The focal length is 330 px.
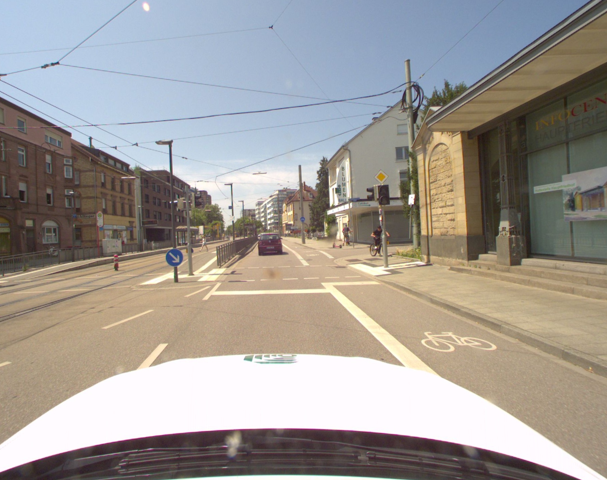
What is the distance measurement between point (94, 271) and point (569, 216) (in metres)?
19.5

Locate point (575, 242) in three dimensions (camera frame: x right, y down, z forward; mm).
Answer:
(5887, 48, 7918)

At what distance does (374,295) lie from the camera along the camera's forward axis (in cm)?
797

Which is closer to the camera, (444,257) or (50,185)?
(444,257)

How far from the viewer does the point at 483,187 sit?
10344mm

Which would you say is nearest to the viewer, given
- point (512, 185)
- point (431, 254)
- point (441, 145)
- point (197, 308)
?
point (197, 308)

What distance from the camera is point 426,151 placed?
12544mm

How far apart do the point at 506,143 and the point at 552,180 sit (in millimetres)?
2712

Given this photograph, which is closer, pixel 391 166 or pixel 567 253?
pixel 567 253

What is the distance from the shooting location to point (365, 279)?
34.2ft

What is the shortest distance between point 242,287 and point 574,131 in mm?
8469

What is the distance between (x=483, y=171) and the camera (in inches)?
408

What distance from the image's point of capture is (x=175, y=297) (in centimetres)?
779

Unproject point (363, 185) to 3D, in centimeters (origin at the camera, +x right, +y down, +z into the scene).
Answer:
(586, -559, 3429)

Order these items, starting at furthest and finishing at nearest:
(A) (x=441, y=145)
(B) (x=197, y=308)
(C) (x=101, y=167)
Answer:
(C) (x=101, y=167)
(A) (x=441, y=145)
(B) (x=197, y=308)

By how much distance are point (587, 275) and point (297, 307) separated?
216 inches

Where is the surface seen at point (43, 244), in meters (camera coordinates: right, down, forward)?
(-27.08, 0.55, 30.82)

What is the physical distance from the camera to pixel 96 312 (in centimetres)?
643

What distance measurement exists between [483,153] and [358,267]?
19.1ft

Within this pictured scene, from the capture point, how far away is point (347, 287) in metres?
8.99

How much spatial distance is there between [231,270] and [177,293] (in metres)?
4.82

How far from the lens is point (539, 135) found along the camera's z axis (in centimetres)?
851

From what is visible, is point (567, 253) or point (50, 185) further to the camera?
point (50, 185)
